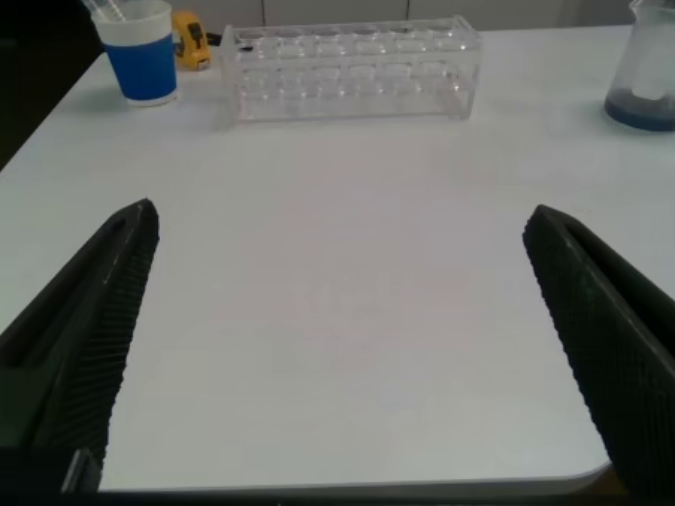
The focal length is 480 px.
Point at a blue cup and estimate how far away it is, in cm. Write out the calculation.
Location: (136, 38)
Opposite edges: (112, 64), (172, 45)
Size in the image = √((172 − 112)² + (64 − 45)²) = 63 px
Physical size ≈ 6.3 cm
Depth = focal length × physical size / size in the image = 480 × 6.3 / 63 = 48.0 cm
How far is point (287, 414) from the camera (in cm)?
24.3
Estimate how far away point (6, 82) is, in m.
2.43
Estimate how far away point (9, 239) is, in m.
0.36
